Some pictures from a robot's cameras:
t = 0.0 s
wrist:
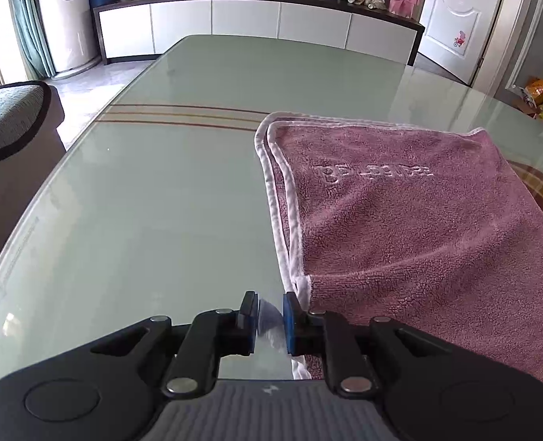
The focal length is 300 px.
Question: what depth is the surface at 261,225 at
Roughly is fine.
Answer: 23 centimetres

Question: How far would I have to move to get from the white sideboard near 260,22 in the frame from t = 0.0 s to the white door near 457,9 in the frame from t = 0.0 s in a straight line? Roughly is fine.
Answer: 174 centimetres

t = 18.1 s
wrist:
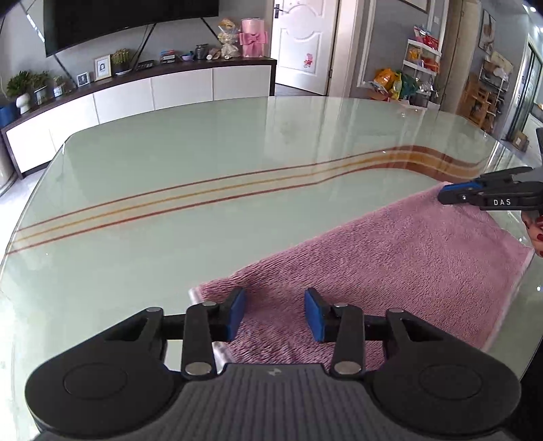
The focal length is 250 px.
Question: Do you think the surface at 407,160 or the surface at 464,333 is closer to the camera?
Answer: The surface at 464,333

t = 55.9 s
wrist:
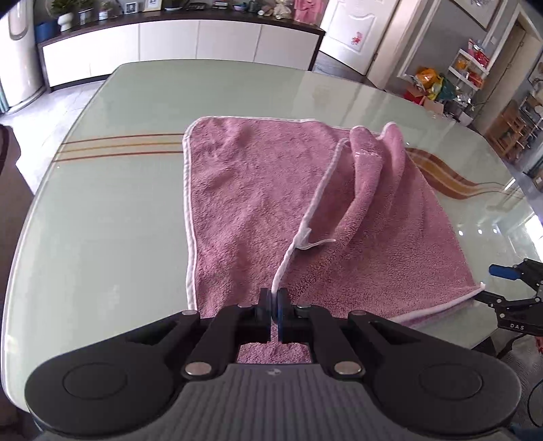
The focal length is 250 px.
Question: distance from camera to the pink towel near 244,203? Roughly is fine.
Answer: 25 centimetres

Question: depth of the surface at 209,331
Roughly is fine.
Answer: 8 centimetres

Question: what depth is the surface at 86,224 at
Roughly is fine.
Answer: 21 centimetres

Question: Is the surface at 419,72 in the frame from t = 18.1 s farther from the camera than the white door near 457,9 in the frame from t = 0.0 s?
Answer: Yes

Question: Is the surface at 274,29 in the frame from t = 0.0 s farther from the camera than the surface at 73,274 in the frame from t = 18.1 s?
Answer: Yes

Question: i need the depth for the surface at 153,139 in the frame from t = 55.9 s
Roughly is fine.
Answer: 29 centimetres

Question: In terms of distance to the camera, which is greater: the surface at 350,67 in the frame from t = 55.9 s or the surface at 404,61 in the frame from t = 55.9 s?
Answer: The surface at 350,67 in the frame from t = 55.9 s

